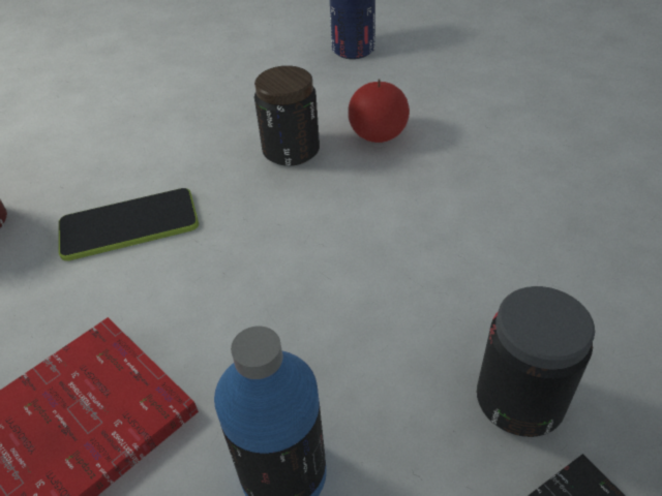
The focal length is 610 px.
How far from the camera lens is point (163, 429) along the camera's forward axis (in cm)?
50.4

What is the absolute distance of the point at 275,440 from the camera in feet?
1.257

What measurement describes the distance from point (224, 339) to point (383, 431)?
0.574ft

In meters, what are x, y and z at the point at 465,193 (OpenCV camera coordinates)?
(0.158, -0.064, 0.718)

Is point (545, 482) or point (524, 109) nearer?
point (545, 482)

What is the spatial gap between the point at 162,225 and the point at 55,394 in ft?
0.739

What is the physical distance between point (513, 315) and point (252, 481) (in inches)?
8.69

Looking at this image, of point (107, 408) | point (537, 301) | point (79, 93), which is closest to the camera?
point (537, 301)

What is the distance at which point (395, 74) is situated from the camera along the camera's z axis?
917mm

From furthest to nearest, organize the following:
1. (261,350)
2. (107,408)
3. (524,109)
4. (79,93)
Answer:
(79,93) > (524,109) > (107,408) > (261,350)

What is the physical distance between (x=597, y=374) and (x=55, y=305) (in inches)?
20.61

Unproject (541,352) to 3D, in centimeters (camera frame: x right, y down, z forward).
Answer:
(14.6, 7.3, 42.6)

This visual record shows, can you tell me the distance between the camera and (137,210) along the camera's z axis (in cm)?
71.0

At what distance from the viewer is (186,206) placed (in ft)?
2.334

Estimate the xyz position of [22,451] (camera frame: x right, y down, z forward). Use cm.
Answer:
(-24.8, 16.3, 49.3)

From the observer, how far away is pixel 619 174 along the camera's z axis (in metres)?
0.731

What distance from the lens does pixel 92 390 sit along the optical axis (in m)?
0.531

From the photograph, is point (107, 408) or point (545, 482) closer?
point (545, 482)

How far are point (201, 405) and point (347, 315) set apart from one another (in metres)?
0.160

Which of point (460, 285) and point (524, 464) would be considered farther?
point (460, 285)

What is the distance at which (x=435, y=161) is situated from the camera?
0.763 metres

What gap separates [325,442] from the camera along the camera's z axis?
0.505 m

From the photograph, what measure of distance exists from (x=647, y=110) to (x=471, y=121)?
23.6cm
